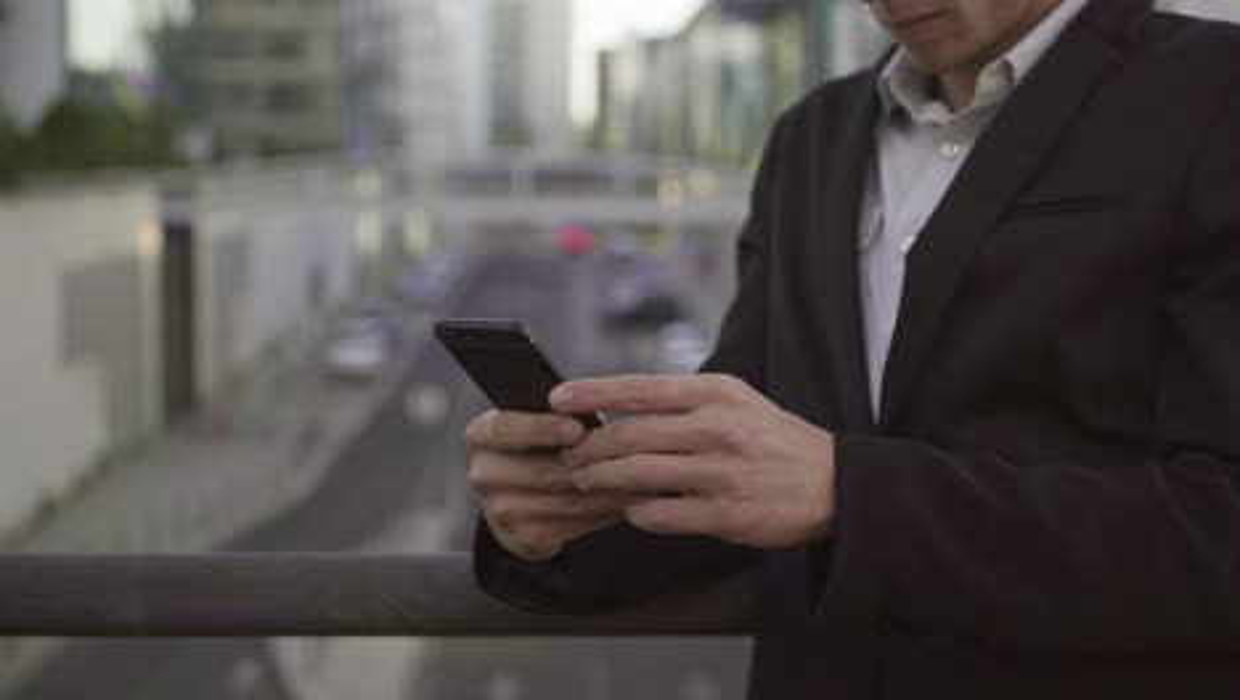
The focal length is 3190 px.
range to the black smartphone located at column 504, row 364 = 190 centimetres
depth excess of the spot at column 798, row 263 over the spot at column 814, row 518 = 30 centimetres
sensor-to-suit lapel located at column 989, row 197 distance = 199 centimetres
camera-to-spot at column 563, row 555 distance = 212 centimetres
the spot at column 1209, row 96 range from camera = 198 centimetres
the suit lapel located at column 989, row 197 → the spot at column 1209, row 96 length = 15 centimetres
